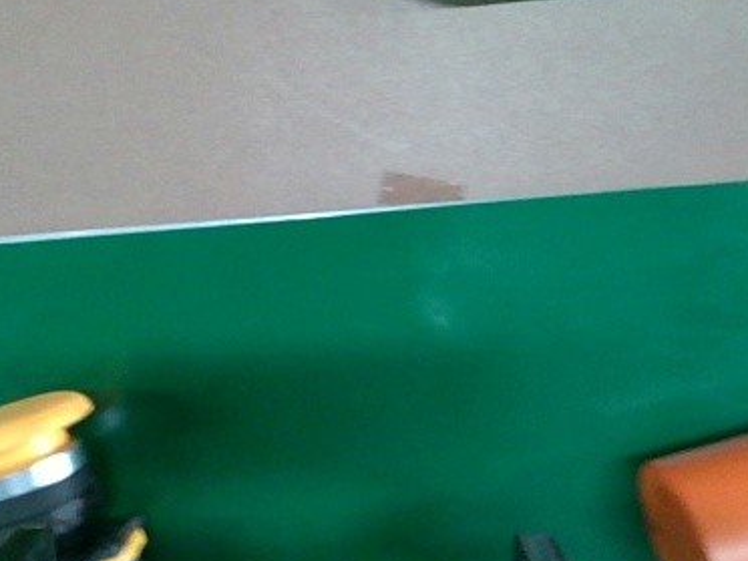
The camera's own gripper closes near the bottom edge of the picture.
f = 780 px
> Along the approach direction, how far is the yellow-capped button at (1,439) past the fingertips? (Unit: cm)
approx. 2.5 cm
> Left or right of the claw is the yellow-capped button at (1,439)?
left
